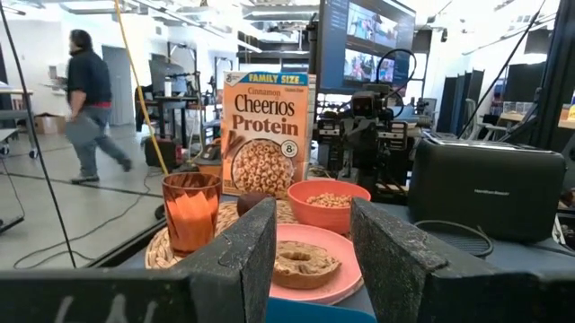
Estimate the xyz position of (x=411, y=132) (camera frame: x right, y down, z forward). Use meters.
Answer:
(0.431, -0.112, 1.024)

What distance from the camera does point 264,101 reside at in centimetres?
66.0

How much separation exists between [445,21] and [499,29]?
0.83 metres

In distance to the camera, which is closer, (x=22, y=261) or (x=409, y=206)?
(x=409, y=206)

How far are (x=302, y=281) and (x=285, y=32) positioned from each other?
17.848 ft

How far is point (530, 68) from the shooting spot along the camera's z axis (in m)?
2.96

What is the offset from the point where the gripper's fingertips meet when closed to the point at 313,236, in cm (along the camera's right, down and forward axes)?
(2.8, 9.9, 36.5)

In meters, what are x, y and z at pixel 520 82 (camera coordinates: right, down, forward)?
(2.401, -0.845, 2.991)

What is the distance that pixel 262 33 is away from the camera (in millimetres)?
5231

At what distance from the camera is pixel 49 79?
17.532ft

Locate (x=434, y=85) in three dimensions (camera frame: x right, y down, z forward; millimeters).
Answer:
(2613, -1420, 5225)

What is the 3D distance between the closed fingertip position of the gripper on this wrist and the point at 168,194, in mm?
348

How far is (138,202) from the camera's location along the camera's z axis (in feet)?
9.34

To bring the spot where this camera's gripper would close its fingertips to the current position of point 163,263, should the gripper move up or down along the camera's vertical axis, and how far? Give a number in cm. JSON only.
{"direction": "down", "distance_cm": 12.4}

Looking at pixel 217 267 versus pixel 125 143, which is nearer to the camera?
pixel 217 267

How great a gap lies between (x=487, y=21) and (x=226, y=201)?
5835 millimetres

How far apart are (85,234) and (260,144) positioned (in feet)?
7.13

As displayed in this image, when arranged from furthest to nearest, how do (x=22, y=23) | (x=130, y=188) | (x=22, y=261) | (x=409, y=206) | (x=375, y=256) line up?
1. (x=22, y=23)
2. (x=130, y=188)
3. (x=22, y=261)
4. (x=409, y=206)
5. (x=375, y=256)

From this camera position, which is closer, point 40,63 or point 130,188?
point 130,188

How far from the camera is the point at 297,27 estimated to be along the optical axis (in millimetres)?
5189

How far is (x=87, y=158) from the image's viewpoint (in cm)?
334.8

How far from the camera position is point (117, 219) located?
245.7 cm

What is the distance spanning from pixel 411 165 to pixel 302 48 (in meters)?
4.30

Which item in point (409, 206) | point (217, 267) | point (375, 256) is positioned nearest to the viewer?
point (217, 267)

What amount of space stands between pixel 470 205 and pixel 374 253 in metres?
0.56

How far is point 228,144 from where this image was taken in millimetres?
718

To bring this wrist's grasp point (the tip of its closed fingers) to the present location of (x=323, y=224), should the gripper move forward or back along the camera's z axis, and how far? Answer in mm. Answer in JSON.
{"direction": "forward", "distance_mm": 376}
